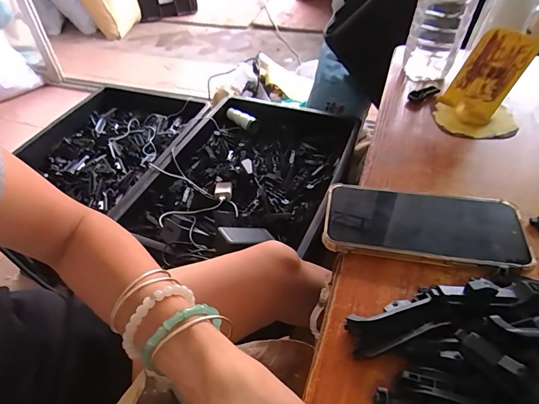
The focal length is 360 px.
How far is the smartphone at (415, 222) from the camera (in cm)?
33.3
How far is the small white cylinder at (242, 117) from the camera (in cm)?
105.6
